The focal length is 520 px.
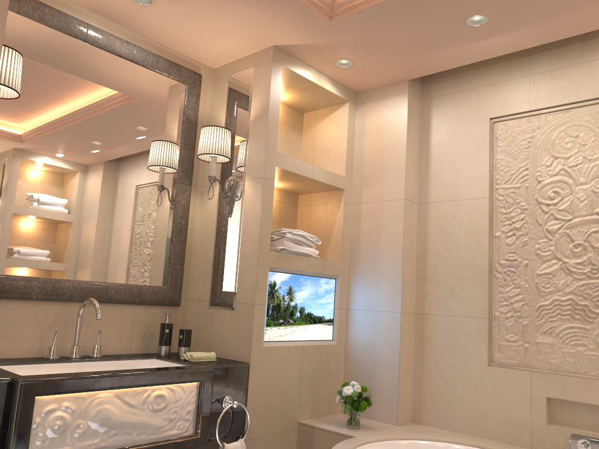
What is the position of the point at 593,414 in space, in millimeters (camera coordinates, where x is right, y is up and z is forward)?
(1331, -862, 2349)

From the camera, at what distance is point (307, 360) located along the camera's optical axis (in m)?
2.82

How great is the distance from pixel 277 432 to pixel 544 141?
2.02 metres

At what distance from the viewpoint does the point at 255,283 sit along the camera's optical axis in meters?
2.57

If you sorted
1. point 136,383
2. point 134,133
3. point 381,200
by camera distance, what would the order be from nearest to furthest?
1. point 136,383
2. point 134,133
3. point 381,200

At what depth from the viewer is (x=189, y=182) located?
2853 millimetres

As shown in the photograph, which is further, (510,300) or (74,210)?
(510,300)

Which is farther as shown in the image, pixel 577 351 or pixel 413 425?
pixel 413 425

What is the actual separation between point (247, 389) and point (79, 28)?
187 cm

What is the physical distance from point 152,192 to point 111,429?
1208mm

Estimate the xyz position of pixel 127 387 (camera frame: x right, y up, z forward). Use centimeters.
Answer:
(-65, -62, 198)

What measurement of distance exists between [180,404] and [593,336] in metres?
1.88

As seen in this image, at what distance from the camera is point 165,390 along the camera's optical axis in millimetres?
2124

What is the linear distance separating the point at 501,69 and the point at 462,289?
1.22 metres

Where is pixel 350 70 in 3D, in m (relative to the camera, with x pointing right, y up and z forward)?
(0.29, 0.89, 2.99)

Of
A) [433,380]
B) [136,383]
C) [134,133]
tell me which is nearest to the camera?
[136,383]

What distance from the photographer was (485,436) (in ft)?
8.56

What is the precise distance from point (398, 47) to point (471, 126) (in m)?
0.62

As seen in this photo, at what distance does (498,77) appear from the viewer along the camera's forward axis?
2850mm

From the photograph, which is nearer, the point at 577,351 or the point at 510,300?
the point at 577,351

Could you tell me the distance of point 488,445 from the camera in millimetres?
2481

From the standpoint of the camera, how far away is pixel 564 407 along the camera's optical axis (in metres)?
2.43

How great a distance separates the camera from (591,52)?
2.55 m
